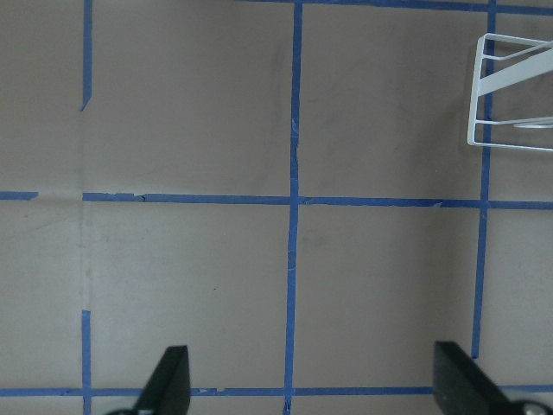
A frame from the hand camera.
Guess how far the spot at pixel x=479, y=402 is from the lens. 11.1 cm
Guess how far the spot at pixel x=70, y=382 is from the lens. 48.6 cm
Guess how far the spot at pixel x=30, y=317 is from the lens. 47.9 cm
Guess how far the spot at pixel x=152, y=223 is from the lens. 48.0 cm
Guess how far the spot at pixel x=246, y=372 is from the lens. 49.8 cm
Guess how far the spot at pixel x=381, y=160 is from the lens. 49.1 cm
